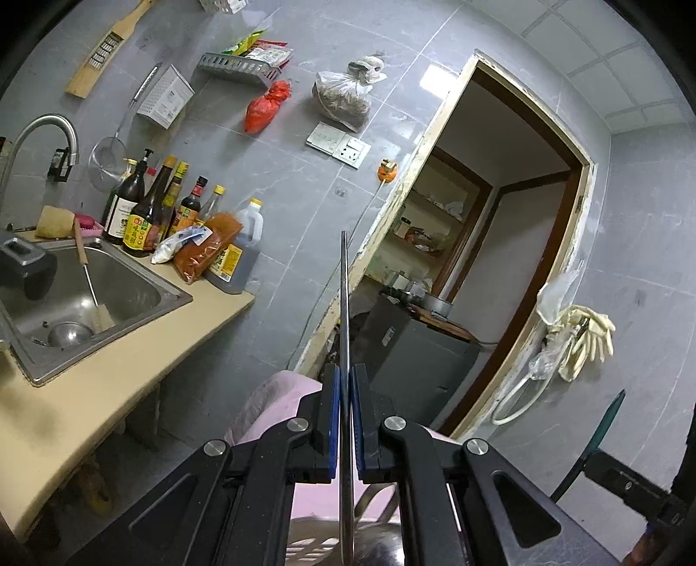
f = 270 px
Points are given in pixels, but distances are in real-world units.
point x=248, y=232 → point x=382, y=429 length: 26 inches
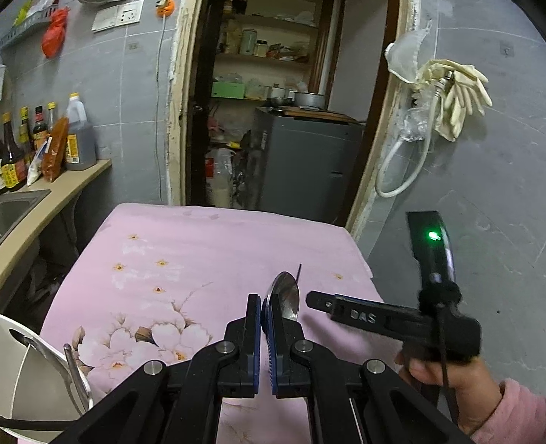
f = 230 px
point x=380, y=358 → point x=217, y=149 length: 66 inches
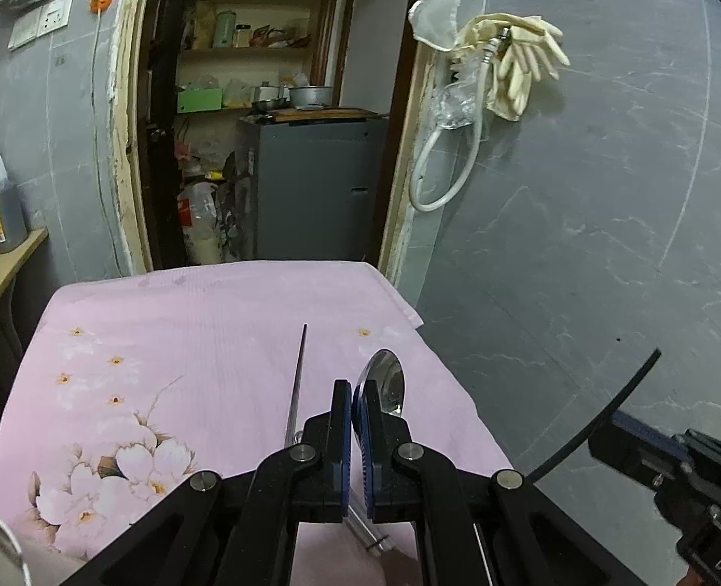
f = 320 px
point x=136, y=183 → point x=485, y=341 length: 37 inches
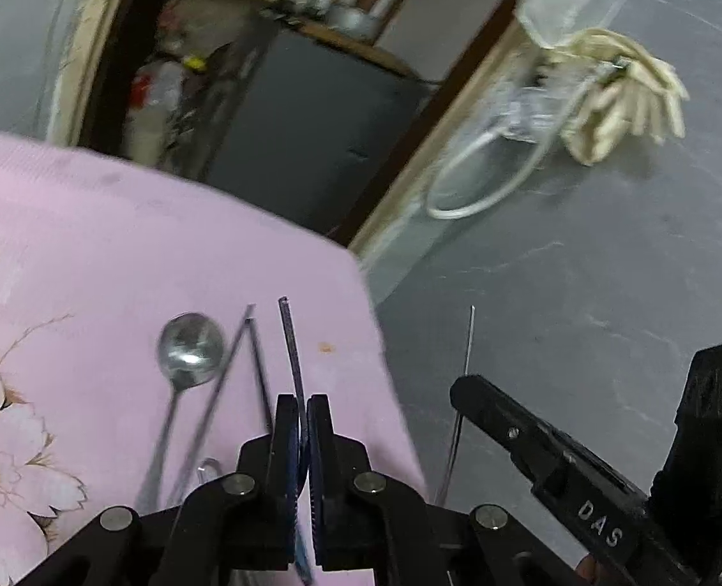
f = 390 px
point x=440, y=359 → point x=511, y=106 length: 21 inches
